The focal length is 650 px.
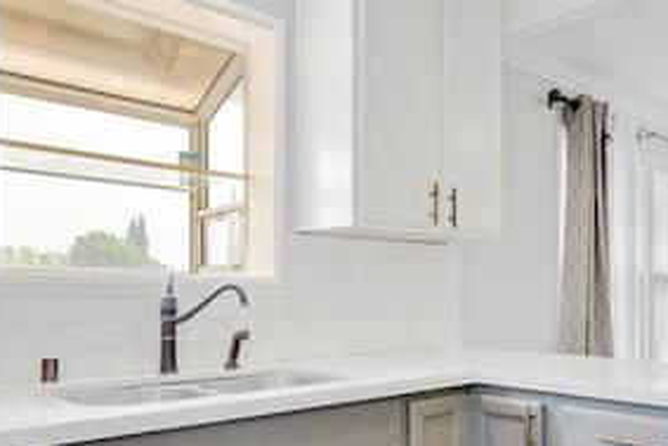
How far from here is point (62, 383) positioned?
171cm

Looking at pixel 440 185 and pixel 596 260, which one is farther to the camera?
pixel 596 260

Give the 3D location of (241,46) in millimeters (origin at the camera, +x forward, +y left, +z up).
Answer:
(2490, 336, 626)

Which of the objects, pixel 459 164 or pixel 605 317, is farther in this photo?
pixel 605 317

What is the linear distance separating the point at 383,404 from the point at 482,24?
5.50 ft

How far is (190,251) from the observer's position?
2.27 metres

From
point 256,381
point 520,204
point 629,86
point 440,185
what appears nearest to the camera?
point 256,381

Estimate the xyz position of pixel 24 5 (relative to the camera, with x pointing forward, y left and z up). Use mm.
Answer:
(2009, 906, 618)

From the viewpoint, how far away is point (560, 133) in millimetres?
3783

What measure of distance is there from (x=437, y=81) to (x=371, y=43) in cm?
35

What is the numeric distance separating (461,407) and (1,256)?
144 cm

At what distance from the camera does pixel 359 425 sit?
1.70 m

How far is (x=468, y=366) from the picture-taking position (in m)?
2.07

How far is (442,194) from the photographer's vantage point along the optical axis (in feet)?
8.19

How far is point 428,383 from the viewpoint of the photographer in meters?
1.84

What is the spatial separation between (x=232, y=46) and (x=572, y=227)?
2182 mm

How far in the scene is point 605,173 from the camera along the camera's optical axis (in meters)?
3.83

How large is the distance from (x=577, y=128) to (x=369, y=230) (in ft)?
6.39

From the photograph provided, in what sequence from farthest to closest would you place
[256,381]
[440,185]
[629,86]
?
[629,86]
[440,185]
[256,381]

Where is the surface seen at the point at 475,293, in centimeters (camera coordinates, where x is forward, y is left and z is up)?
(313, -69, -36)

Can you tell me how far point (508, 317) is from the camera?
330 centimetres

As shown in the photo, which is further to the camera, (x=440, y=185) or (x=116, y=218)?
(x=440, y=185)

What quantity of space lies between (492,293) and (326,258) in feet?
3.72
